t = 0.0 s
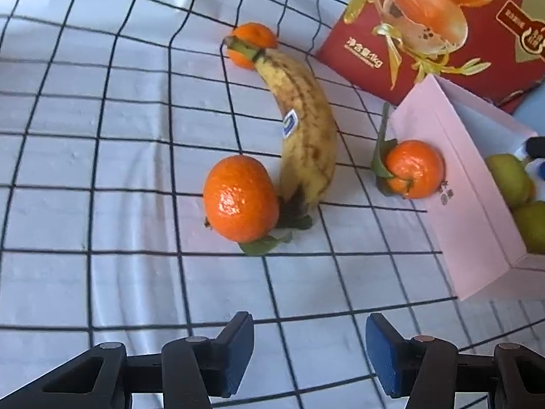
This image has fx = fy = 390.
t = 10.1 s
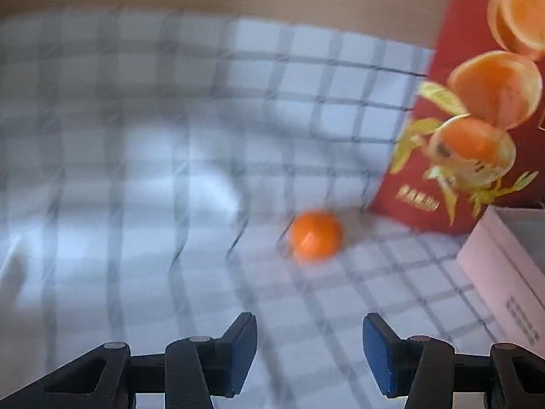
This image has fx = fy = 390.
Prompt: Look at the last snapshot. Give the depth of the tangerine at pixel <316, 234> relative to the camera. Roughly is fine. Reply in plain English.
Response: Measured from the camera, the tangerine at pixel <316, 234> is 30 cm away.

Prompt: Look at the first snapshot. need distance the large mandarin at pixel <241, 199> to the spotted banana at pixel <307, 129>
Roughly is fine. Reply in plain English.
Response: As the crow flies, the large mandarin at pixel <241, 199> to the spotted banana at pixel <307, 129> is 9 cm.

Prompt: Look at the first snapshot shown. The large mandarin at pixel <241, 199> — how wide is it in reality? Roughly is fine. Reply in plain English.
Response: The breadth of the large mandarin at pixel <241, 199> is about 4 cm.

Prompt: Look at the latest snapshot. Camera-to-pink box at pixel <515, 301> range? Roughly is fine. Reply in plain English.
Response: The camera sees the pink box at pixel <515, 301> at a depth of 30 cm.

